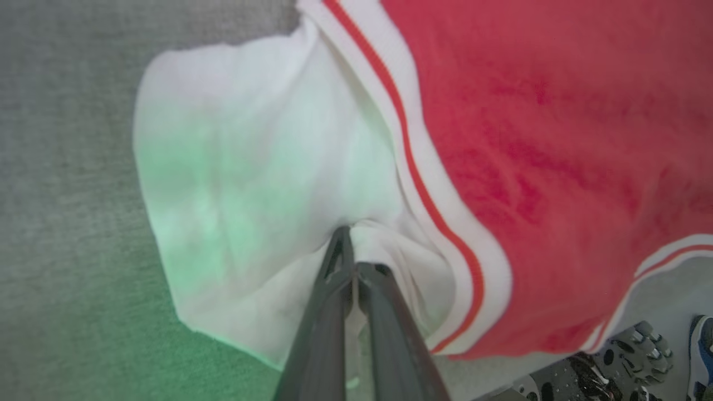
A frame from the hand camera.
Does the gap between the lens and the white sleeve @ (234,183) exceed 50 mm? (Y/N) Y.
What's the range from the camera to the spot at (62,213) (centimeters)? 7.7
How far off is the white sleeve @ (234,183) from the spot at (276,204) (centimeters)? 1.5
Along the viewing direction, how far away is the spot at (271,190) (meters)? 0.093
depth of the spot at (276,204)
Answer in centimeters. 9.4
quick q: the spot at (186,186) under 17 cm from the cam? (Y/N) Y.
